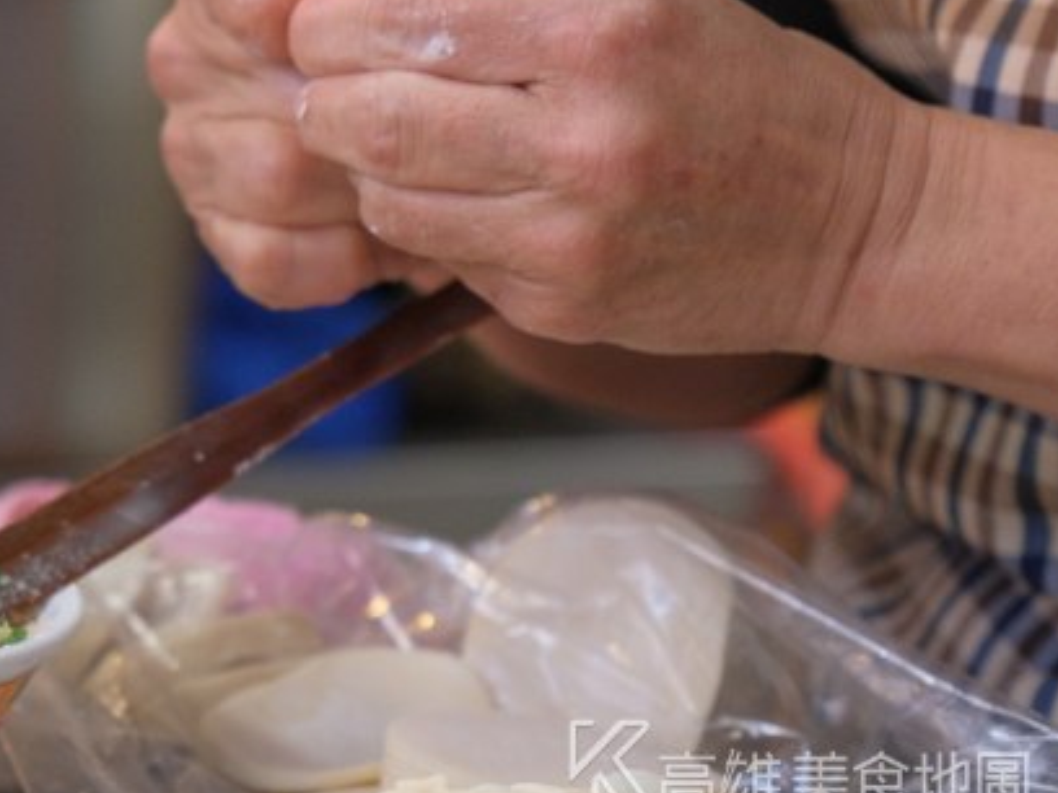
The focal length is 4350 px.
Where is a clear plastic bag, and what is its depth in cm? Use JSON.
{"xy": [615, 664], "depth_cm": 117.2}
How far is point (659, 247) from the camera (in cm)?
107.0
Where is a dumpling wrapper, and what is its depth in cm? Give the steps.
Position in the image: (330, 716)
Opposite edges: (206, 758), (475, 672)
Size in the image = √((475 - 206)² + (758 - 672)²) = 282 px
Physical size ≈ 7.5 cm
Distance = focal length · physical size / size in the image = 4350 · 7.5 / 282 = 115.7 cm
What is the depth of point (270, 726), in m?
1.149
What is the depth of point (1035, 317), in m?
1.071
